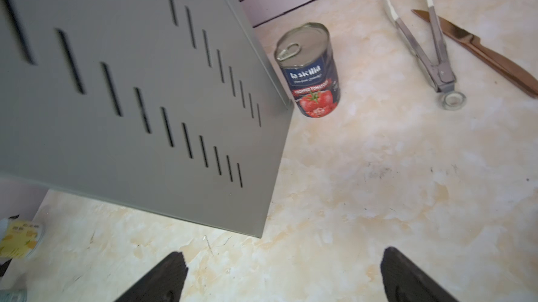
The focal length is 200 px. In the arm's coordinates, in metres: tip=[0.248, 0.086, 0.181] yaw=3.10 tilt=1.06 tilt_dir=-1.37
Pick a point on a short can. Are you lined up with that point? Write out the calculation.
Short can: pixel (303, 52)
Going straight down, the gripper lands at: (340, 268)
Error right in the picture ≈ 0.005 m, after correcting for the viewing angle (in raw pixels, the point is left of the landing spot)
Error up in the picture ≈ 0.216 m
Picture right, in the arm's axes = (cos(yaw), sin(yaw)) = (cos(3.10), sin(3.10)) = (-0.999, 0.042)
Picture up, in the arm's axes = (-sin(yaw), cos(yaw)) = (-0.042, -0.999)
Move = error right × picture right + error up × picture up = 0.005 × (-0.999, 0.042) + 0.216 × (-0.042, -0.999) = (-0.014, -0.216) m
Target = tip + move = (0.248, 0.086) + (-0.014, -0.216) = (0.234, -0.130) m
Length of the move = √((-0.014)² + (-0.216)²) = 0.216 m
Lined up (within 0.02 m)? 0.216 ≥ 0.02, so no
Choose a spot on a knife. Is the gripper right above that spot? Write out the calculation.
Knife: pixel (513, 73)
Going straight down, the gripper lands at: (340, 268)
Error right in the picture ≈ 0.235 m
Error up in the picture ≈ 0.187 m
Picture right, in the arm's axes = (cos(yaw), sin(yaw)) = (cos(3.10), sin(3.10)) = (-0.999, 0.042)
Picture up, in the arm's axes = (-sin(yaw), cos(yaw)) = (-0.042, -0.999)
Move = error right × picture right + error up × picture up = 0.235 × (-0.999, 0.042) + 0.187 × (-0.042, -0.999) = (-0.243, -0.177) m
Target = tip + move = (0.248, 0.086) + (-0.243, -0.177) = (0.005, -0.091) m
Length of the move = √((-0.243)² + (-0.177)²) = 0.301 m
Lined up (within 0.02 m)? 0.301 ≥ 0.02, so no
